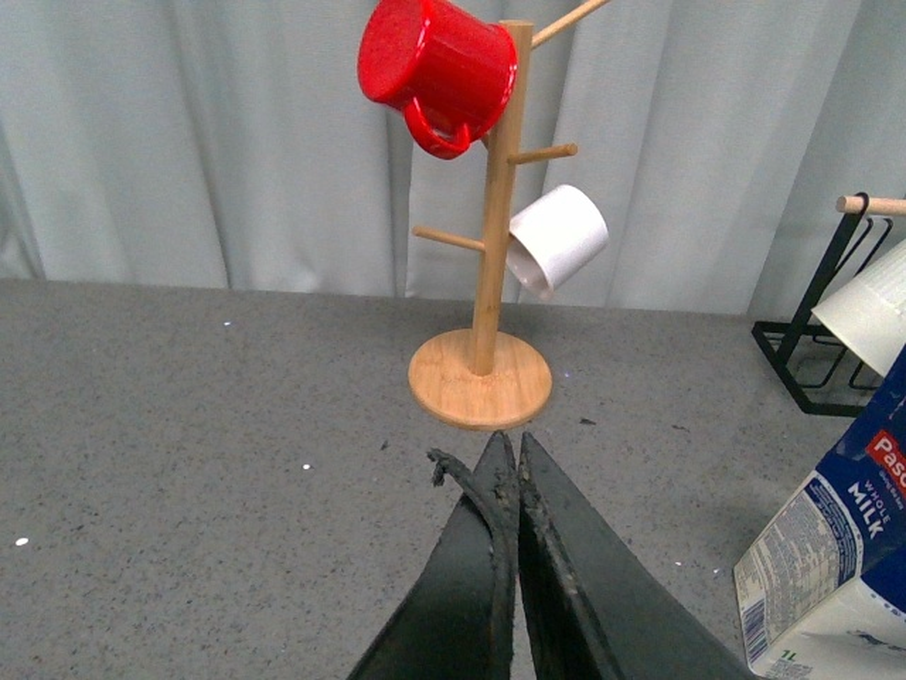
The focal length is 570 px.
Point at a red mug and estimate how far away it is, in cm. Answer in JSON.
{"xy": [432, 63], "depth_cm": 30.3}
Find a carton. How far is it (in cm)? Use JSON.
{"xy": [837, 567], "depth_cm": 28.0}
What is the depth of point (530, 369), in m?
0.522
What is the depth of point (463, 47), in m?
0.310
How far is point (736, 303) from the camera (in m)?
0.646
